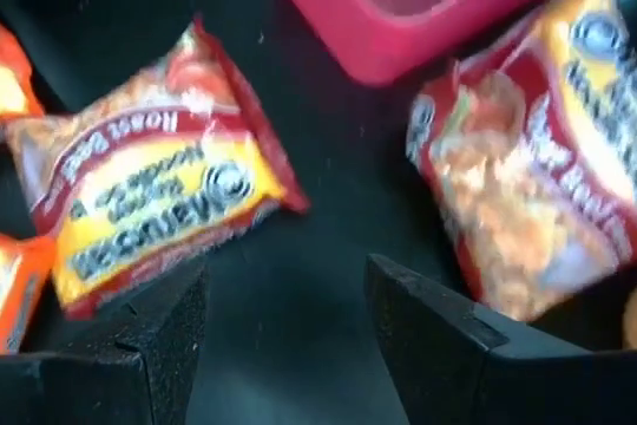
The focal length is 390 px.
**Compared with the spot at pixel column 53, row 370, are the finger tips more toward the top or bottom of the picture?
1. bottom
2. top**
2

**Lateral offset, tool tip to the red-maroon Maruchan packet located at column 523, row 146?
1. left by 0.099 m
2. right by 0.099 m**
2

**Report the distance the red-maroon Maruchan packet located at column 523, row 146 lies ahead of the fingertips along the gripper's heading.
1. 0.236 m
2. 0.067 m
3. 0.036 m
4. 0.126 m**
2

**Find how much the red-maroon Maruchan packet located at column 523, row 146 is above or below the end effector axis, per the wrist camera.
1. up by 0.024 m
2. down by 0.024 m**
1

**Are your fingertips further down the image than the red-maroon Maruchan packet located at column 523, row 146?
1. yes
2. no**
1

